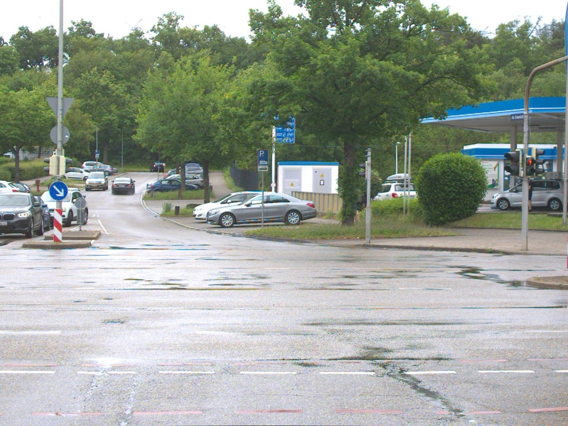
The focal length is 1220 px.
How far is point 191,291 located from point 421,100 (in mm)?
26522

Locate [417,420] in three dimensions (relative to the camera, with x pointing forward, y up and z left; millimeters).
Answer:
(8470, -1434, -928)

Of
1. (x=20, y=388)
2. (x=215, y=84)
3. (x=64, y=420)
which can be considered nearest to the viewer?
(x=64, y=420)

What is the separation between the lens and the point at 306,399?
367 inches

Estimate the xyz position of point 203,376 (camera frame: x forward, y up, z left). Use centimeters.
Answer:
(1053, -140, 70)

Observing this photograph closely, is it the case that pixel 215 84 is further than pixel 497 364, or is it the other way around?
pixel 215 84

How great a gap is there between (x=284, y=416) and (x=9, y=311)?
8.27 m

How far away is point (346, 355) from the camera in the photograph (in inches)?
474

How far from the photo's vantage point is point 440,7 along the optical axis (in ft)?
145

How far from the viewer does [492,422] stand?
28.0 ft

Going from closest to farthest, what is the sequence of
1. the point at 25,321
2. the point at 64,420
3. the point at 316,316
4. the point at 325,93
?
the point at 64,420 < the point at 25,321 < the point at 316,316 < the point at 325,93

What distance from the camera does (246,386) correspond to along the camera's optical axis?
32.6 feet

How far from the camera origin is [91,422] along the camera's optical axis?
8.21 m

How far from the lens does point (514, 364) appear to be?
452 inches

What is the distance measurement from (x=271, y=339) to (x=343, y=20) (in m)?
33.1

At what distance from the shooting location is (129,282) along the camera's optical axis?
21.4 meters

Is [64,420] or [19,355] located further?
[19,355]

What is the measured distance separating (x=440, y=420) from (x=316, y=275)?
1509 cm

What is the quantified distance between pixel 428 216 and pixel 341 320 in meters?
35.9

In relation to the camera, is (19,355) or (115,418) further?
(19,355)

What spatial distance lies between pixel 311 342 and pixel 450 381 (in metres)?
2.88

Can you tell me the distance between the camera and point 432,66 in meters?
43.5

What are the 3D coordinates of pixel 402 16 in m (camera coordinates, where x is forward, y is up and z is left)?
(42.94, 6.89, -4.19)
